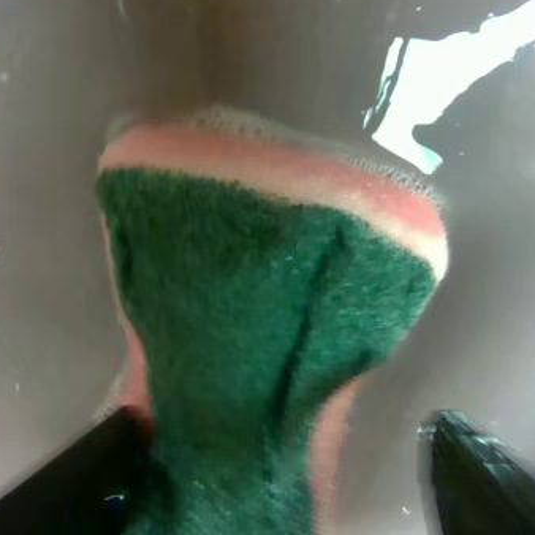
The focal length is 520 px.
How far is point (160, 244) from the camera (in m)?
0.067
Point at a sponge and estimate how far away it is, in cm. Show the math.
Pixel: (255, 314)
Opposite edges: (134, 330), (426, 306)
Size in the image = √((426 - 134)² + (330 - 306)²) = 293 px
Actual size ≈ 4.2 cm
Depth = focal length · actual size / size in the image = 520 · 4.2 / 293 = 7.5 cm
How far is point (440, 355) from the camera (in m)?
0.102
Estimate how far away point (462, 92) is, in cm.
8.4
